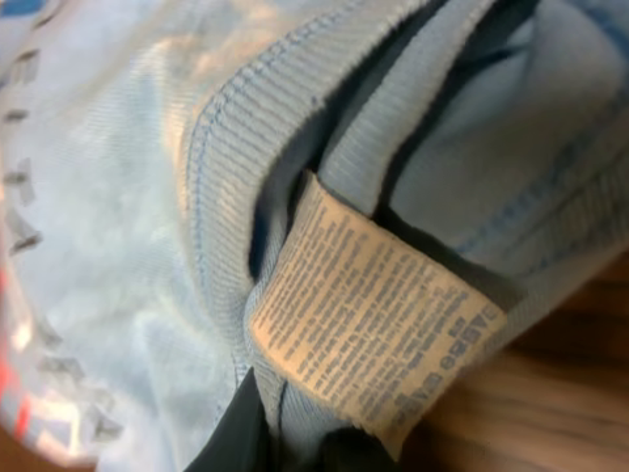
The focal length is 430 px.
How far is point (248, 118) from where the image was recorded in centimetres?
8.0

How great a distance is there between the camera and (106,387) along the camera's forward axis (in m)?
0.156

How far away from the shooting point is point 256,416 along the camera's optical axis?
0.226ft

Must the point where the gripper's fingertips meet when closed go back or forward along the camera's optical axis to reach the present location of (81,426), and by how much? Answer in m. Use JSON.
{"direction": "forward", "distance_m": 0.070}

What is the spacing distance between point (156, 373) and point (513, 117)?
0.432ft

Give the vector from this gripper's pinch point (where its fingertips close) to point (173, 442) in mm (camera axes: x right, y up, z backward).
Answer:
(-44, -37, -50)

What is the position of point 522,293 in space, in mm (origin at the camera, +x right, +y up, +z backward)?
(41, -11, -86)

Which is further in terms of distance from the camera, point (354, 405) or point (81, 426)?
point (81, 426)

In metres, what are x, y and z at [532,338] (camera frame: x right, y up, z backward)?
(0.053, -0.025, -0.106)

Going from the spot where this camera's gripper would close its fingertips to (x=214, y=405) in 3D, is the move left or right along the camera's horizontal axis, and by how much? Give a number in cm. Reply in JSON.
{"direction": "left", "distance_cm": 2.7}

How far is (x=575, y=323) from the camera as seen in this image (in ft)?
0.333

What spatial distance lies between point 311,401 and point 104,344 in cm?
11.3

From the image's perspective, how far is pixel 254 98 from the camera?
0.080 m

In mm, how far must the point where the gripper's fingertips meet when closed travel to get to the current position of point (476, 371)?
51

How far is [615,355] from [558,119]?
56 millimetres

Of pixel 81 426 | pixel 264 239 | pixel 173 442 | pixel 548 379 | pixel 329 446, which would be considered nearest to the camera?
pixel 329 446

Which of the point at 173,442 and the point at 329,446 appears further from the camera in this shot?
the point at 173,442

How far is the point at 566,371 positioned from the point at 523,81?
0.224ft

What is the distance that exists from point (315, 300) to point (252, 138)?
3.3 cm

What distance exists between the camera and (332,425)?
0.066 meters

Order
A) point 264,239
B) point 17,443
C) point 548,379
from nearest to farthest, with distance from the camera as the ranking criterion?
point 264,239 < point 548,379 < point 17,443

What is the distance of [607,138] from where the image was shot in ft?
0.262

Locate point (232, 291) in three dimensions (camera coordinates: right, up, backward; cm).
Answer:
(-1.8, -1.2, -9.0)

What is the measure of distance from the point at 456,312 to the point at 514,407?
0.058 m

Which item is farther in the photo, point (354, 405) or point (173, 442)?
point (173, 442)

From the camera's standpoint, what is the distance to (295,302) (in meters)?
0.072

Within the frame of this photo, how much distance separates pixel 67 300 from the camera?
0.515 ft
